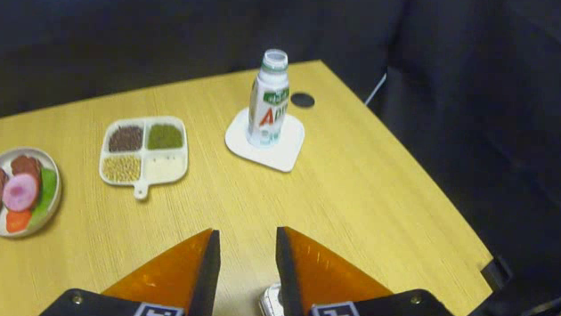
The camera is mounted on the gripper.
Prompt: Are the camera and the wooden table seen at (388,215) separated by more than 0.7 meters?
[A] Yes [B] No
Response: B

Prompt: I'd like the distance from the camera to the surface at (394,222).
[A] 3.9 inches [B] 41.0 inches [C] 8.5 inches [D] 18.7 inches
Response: D

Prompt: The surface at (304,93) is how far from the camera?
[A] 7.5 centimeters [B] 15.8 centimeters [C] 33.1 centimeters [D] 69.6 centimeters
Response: D

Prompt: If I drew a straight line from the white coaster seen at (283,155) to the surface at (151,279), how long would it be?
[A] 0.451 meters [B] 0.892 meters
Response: A

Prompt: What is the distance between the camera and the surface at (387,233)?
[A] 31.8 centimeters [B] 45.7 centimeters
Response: B

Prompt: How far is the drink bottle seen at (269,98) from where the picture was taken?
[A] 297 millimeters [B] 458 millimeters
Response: B

